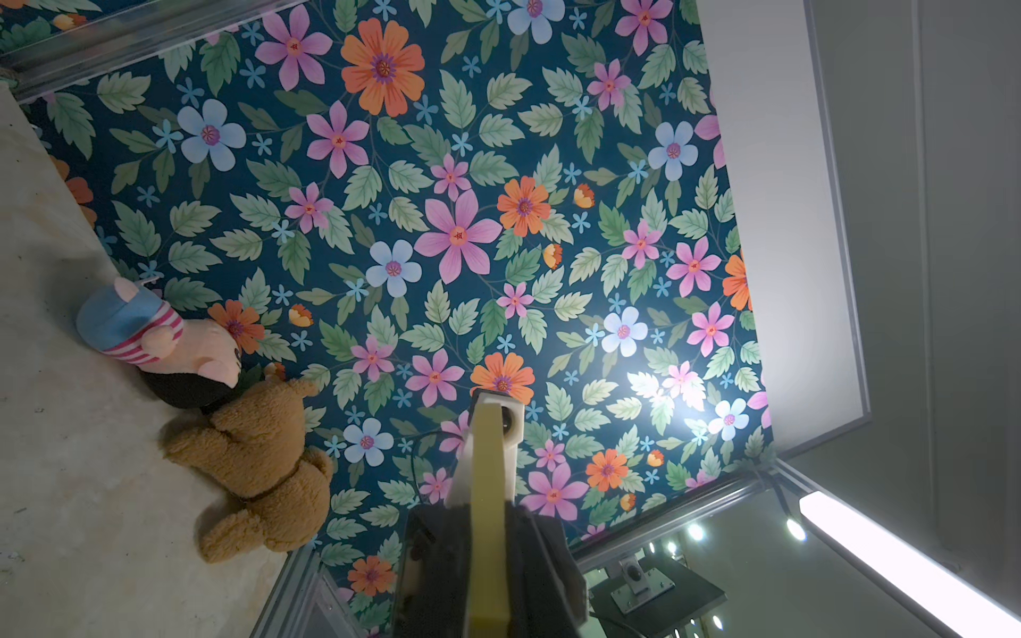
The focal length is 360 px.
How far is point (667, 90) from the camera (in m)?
0.587
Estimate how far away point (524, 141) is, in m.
0.568
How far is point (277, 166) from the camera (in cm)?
52.9
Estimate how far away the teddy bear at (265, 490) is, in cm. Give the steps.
Actual size ≈ 22.9 cm
Endpoints: (234, 401), (286, 551)
Size in the image = √((286 − 234)² + (551 − 401)²) = 159 px
Distance = focal length × actual size ÷ size in the image = 360 × 22.9 ÷ 159 = 51.8 cm
